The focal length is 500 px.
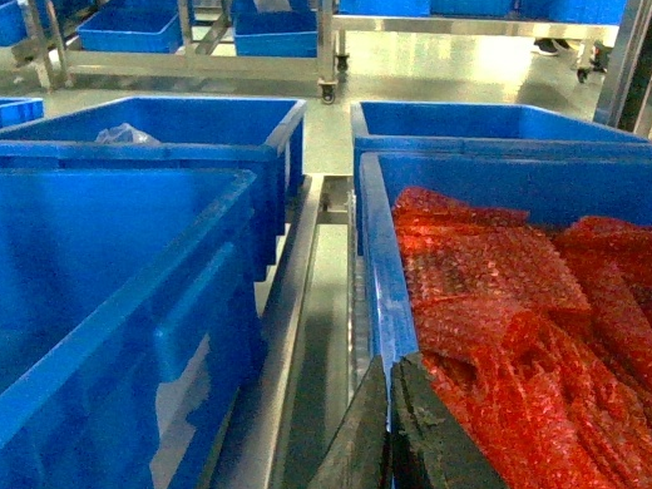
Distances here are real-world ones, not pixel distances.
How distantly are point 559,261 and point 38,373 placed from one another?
391 mm

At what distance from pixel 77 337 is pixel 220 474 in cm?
18.9

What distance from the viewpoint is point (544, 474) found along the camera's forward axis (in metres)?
0.216

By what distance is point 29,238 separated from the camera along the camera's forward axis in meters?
0.442

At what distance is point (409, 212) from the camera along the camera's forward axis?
19.31 inches

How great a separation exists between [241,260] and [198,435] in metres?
0.115

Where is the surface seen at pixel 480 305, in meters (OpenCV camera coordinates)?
(0.114, 0.045, 0.364)

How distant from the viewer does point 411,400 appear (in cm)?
8.3

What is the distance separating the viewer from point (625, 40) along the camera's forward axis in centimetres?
73.4

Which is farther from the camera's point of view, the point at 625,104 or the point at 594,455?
the point at 625,104

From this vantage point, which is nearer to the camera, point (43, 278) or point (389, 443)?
point (389, 443)

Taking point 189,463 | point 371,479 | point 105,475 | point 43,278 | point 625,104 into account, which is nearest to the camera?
point 371,479

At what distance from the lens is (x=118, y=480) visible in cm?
20.9

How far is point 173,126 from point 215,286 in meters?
0.786

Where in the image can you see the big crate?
(72, 330)

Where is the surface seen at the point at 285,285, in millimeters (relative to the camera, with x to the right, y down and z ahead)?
(-46, 47, 581)

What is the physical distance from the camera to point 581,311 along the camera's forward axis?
1.233ft

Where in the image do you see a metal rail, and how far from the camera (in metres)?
(290,355), 0.446 metres

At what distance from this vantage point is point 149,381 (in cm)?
22.4
